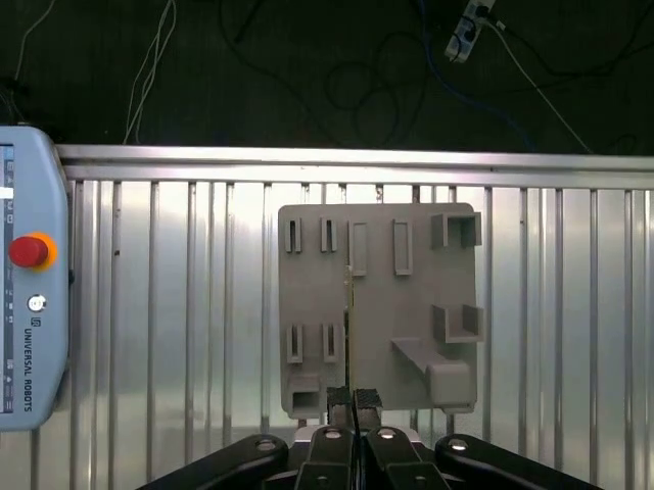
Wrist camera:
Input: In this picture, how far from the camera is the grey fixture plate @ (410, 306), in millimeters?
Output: Estimated at 425 millimeters.
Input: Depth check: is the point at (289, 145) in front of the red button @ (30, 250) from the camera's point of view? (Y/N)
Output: N
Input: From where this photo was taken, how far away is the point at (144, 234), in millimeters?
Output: That's 426 millimeters.
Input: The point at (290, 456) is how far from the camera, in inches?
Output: Estimated at 4.4 inches.
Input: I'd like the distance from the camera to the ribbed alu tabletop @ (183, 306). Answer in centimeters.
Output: It's about 42.7 centimeters away.
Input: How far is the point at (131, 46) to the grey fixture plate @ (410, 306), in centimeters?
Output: roughly 129.9 centimeters
